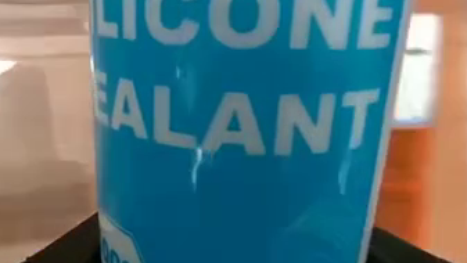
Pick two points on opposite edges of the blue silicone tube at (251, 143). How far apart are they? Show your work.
True span ≈ 4.4 cm
Edge pixels: (96, 143), (385, 143)
Span in pixels = 385 − 96 = 289 px
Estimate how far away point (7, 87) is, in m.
0.23
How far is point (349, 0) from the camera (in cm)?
5.5
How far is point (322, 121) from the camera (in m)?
0.06
